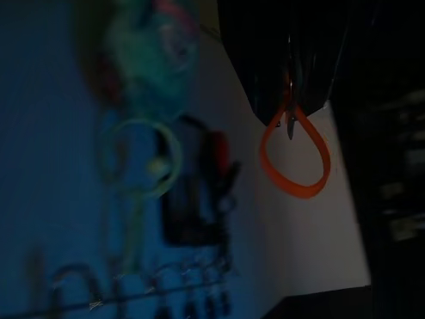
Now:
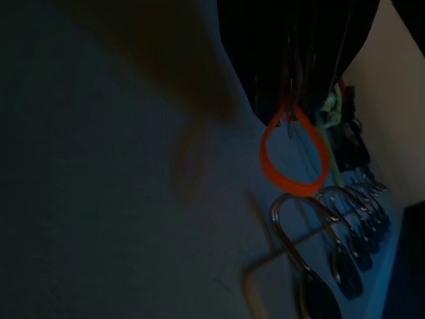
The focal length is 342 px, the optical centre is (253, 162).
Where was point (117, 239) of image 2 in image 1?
on the gripper
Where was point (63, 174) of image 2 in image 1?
out of view
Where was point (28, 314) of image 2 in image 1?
on the gripper
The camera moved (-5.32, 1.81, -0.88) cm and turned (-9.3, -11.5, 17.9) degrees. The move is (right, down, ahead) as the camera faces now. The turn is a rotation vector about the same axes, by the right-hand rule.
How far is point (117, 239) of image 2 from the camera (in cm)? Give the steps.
In image 1: it moves with the camera, so can't triangulate
Estimated depth ≈ 6.2 cm
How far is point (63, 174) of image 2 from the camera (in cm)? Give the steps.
In image 1: out of view, so can't triangulate
Estimated depth ≈ 5.8 cm
